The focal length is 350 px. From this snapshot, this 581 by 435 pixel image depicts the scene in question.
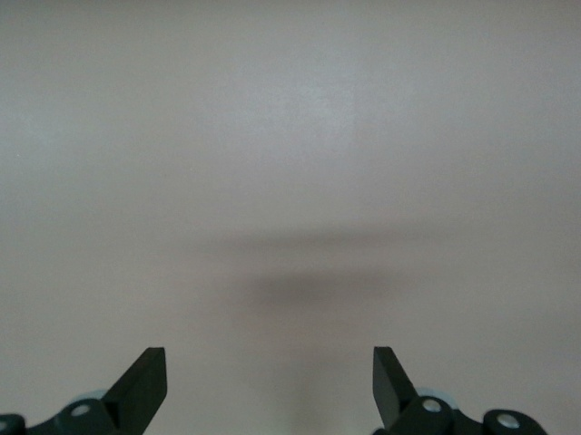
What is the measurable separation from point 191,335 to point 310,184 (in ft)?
1.127

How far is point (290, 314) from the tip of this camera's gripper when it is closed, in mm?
453

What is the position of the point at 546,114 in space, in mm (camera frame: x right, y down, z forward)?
(377, -159, 518)

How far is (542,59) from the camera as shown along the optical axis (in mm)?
505

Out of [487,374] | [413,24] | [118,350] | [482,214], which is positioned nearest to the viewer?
[413,24]

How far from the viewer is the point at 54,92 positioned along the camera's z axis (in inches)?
22.33

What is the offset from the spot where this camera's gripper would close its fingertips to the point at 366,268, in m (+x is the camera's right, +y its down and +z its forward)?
(0.131, 0.016, 0.416)

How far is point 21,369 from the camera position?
0.662 metres

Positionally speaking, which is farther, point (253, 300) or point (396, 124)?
point (253, 300)

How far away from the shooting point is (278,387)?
63.0cm

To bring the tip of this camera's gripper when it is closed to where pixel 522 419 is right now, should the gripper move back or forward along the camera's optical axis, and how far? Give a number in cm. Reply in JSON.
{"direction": "back", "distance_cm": 7.0}

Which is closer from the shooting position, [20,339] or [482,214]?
[482,214]

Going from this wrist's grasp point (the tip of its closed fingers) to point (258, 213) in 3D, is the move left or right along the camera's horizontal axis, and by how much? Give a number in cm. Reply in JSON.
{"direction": "left", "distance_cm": 4.7}

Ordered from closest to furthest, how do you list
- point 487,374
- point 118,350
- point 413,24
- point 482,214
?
1. point 413,24
2. point 482,214
3. point 487,374
4. point 118,350

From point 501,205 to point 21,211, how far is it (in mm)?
803

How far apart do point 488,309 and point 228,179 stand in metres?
0.479

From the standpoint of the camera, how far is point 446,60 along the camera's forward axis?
51.4cm

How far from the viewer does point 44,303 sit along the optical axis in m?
0.636

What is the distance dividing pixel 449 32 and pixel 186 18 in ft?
1.286

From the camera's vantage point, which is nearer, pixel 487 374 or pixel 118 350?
pixel 487 374

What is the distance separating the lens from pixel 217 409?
643 mm

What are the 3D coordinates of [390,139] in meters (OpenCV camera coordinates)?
(0.150, -0.127, 0.540)

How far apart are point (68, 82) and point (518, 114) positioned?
70.4 cm

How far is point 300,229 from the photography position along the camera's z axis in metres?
0.578

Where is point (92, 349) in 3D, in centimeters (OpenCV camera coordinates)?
(-37.2, 23.7, 64.5)

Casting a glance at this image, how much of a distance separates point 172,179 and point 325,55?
310 mm

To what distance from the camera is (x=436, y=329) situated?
58.9 cm
